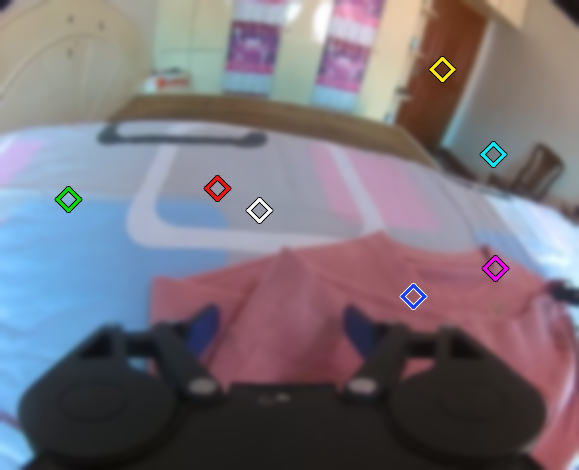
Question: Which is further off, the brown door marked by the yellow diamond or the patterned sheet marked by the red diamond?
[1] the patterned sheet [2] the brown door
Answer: 2

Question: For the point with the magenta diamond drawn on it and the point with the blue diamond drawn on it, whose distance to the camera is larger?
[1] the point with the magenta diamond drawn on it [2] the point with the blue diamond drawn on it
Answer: 1

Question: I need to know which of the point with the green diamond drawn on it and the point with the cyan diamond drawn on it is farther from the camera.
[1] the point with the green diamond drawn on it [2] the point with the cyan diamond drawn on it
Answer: 2

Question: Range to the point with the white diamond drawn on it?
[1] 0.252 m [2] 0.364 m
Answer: 1

